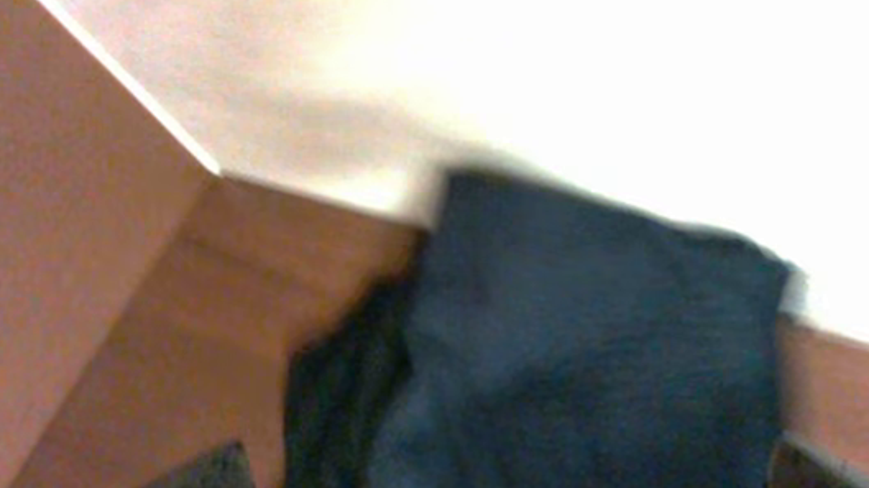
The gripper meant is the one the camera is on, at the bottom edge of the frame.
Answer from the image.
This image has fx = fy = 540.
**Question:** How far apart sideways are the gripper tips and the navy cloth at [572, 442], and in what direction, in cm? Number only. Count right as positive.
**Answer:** +3.5

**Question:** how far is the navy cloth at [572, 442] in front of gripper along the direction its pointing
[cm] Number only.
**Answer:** 17.9

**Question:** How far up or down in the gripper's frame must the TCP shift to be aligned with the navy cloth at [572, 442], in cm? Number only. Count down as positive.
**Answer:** +16.2

